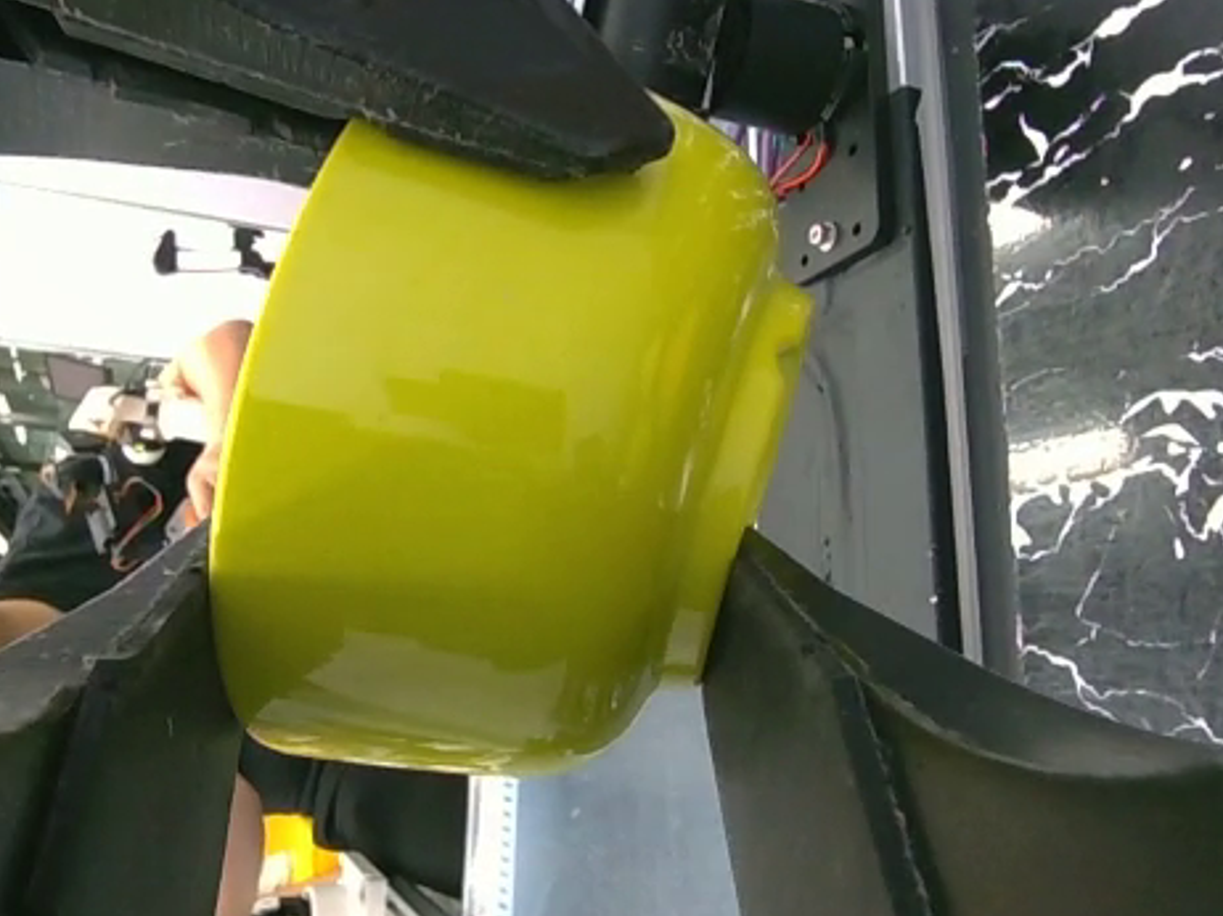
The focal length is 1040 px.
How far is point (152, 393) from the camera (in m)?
1.171
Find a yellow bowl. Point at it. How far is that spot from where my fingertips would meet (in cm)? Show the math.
Where the fingertips would meet: pixel (479, 525), depth ≈ 14.9 cm
Yellow bowl: pixel (514, 393), depth ≈ 10.7 cm
Forward = object depth − fingertip depth = 10.7 − 14.9 = -4.2 cm
Right of the fingertips ≈ 0.4 cm
Down from the fingertips ≈ -1.9 cm
Distance = √(forward² + right² + down²) = √((-4.2)² + 0.4² + (-1.9)²) = 4.6 cm
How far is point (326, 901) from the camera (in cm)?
119.4
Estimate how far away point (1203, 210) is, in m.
0.318
